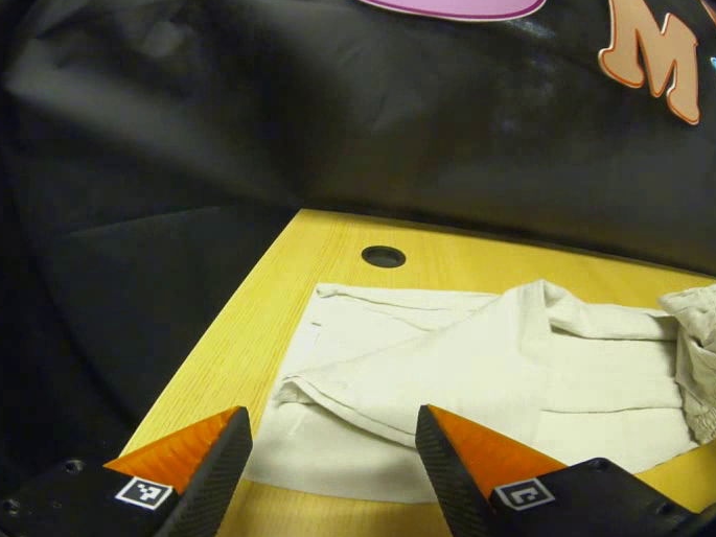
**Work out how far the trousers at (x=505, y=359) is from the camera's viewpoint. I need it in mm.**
234 millimetres

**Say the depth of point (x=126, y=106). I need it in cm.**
31.4 centimetres

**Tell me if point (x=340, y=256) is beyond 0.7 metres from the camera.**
no

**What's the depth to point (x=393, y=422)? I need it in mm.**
184 millimetres

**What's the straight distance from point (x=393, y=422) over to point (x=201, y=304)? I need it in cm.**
42.0 centimetres

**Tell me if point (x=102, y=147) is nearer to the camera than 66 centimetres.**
yes

